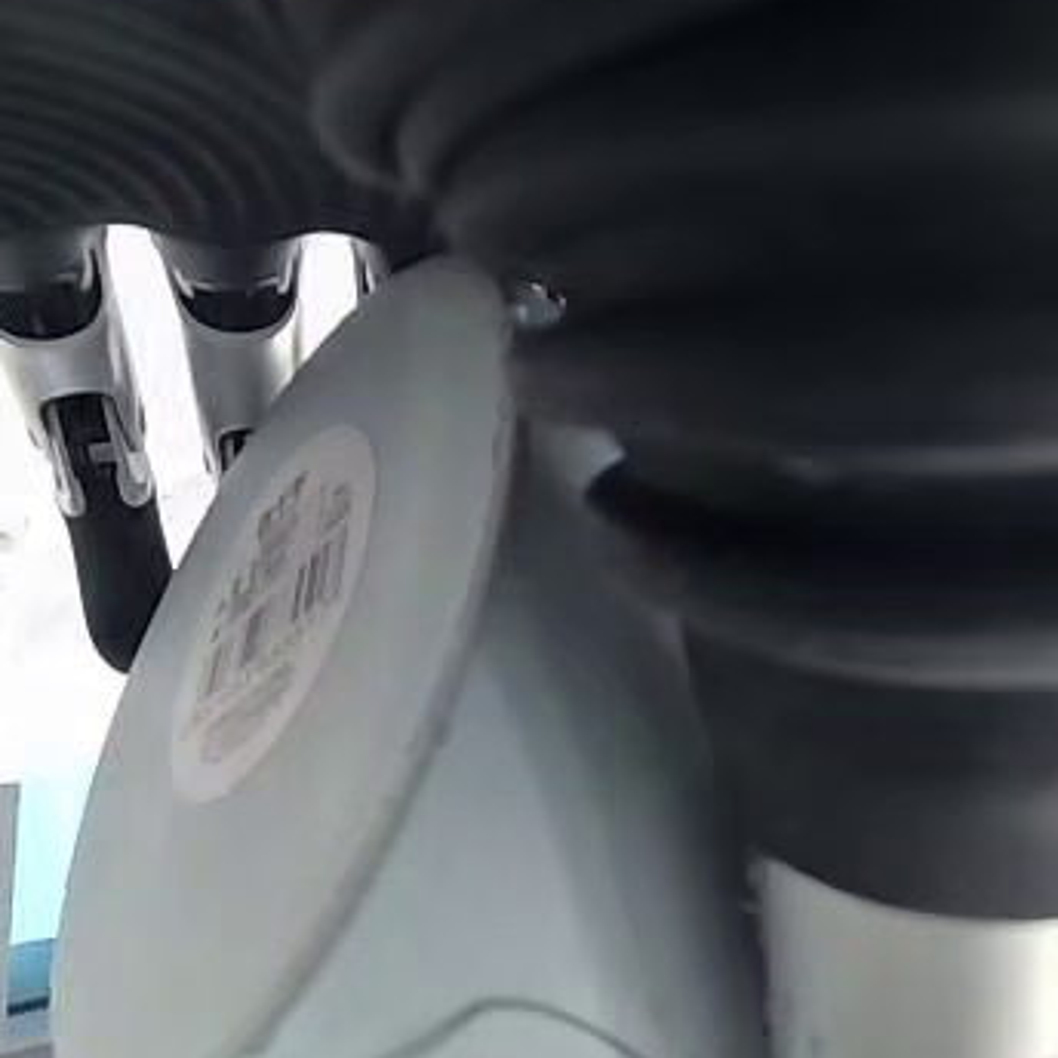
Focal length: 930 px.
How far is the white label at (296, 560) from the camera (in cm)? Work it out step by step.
True size ≈ 4.2 cm
Endpoints: (205, 801), (347, 427)
Apparent size = √((347 - 205)² + (801 - 427)²) = 400 px
Distance from the camera = focal length × true size / apparent size = 930 × 4.2 / 400 = 9.8 cm
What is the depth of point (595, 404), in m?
0.06
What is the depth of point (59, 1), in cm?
6.5
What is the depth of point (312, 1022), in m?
0.07
